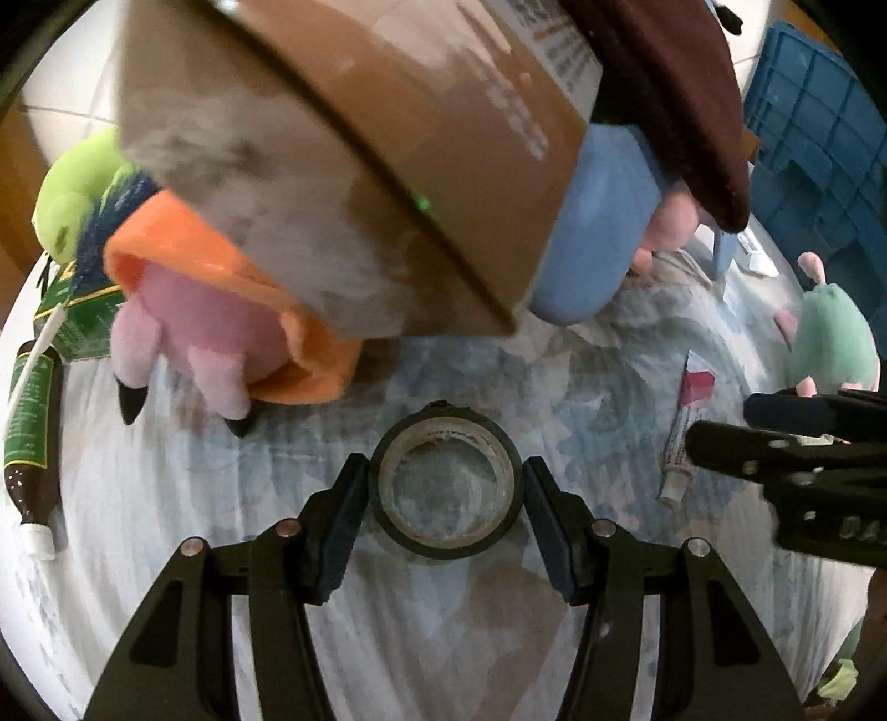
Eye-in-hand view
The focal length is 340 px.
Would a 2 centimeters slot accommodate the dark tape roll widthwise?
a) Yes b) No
b
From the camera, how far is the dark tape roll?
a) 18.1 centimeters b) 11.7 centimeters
b
